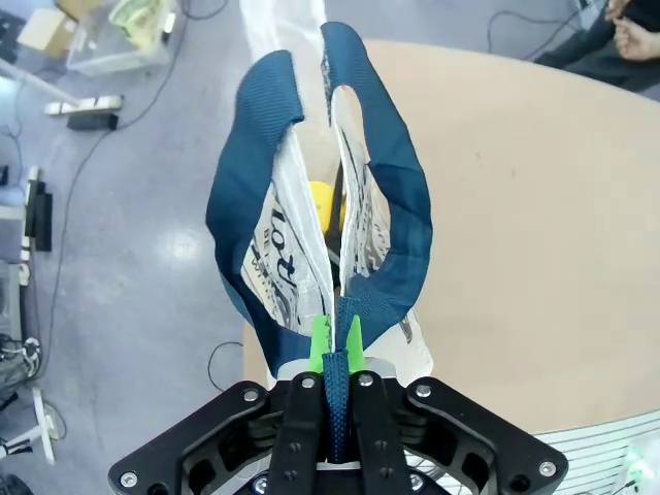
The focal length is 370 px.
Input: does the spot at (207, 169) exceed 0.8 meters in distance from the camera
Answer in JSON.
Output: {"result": true}
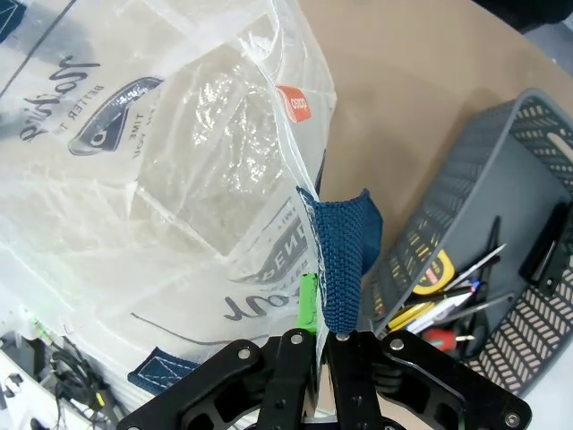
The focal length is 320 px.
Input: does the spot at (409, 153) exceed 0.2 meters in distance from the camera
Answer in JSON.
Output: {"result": true}
